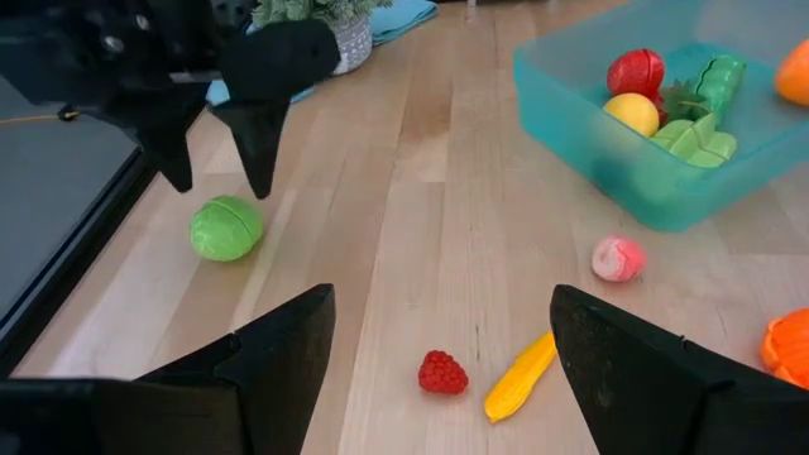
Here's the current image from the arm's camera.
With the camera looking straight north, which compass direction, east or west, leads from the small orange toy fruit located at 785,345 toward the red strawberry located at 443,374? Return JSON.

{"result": "west"}

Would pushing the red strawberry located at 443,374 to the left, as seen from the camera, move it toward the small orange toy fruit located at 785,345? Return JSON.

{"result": "no"}

